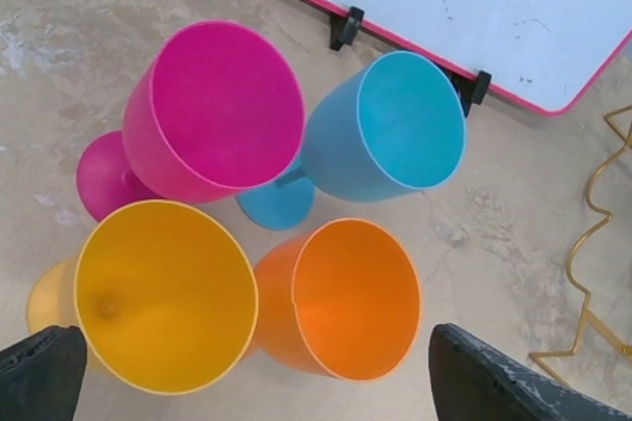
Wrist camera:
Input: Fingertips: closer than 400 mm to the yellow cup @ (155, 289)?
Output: Yes.
